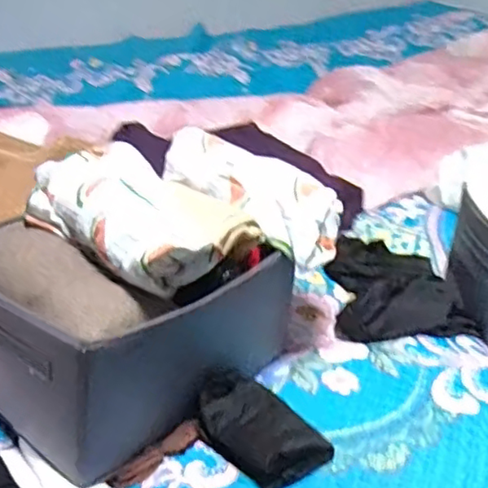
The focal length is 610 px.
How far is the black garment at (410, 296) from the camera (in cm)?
93.4
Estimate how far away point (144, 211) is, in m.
0.684
